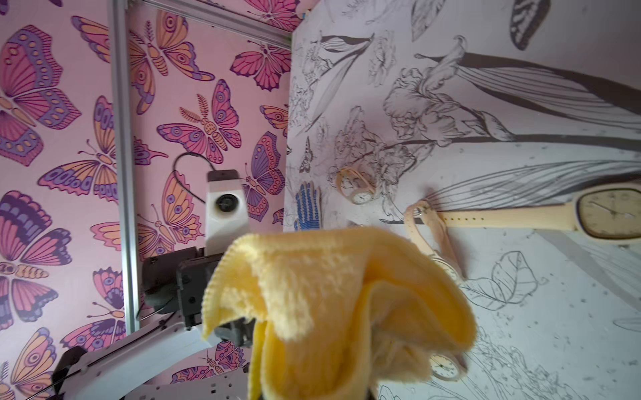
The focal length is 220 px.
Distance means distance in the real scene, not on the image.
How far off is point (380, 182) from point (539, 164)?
167mm

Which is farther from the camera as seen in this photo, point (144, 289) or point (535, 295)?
point (144, 289)

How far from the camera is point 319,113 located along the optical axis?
18.54 inches

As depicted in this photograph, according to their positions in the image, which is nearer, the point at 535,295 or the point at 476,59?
the point at 535,295

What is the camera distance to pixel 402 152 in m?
0.282

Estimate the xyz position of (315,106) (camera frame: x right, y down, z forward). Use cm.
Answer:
(0.1, -18.1, 49.0)

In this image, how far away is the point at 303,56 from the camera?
1.767 feet

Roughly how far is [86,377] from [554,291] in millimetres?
481

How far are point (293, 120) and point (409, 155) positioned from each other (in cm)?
39.1

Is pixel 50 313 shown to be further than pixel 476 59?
Yes

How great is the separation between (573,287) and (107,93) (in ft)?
2.631

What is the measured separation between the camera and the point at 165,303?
278mm

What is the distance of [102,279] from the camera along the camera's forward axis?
576 millimetres

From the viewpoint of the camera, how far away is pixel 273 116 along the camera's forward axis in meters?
0.698

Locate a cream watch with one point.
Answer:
[610, 215]

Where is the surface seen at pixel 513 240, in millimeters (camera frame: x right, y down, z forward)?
(163, 34, 184)

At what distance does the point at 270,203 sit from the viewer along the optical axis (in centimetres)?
73.8

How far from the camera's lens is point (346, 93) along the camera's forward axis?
387 millimetres
